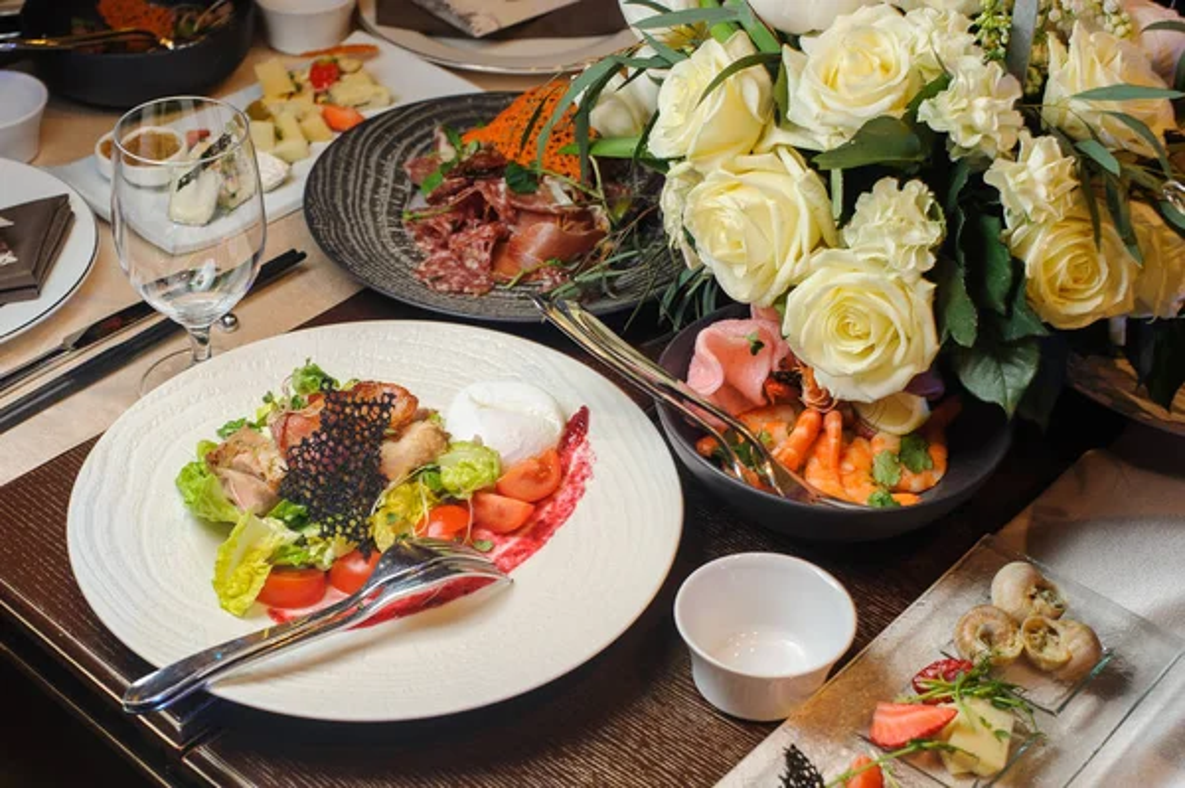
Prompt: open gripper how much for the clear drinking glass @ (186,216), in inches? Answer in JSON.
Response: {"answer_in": 3.2}

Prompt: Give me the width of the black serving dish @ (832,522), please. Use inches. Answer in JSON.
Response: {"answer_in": 6.4}

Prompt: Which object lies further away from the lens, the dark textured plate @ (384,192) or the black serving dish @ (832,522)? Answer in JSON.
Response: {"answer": "dark textured plate"}

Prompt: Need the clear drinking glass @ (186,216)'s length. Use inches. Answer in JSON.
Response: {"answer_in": 5.7}

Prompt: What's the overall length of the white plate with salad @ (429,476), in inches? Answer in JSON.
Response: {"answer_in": 12.2}

